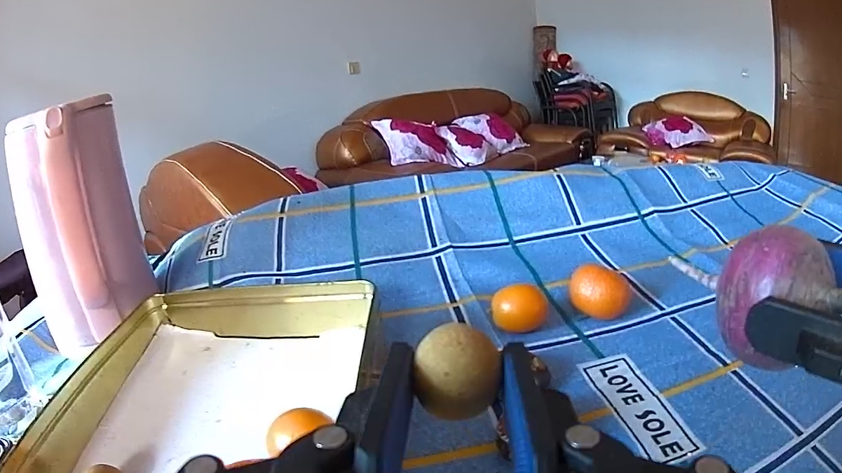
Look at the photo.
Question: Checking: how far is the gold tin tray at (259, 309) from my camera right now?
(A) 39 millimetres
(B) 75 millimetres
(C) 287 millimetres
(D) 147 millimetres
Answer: C

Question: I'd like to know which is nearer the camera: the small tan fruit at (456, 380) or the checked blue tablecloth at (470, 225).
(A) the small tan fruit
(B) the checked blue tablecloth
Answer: A

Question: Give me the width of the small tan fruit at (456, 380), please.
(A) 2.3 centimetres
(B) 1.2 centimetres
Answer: A

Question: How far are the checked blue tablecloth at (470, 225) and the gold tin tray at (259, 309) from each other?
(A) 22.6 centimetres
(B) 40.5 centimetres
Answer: A

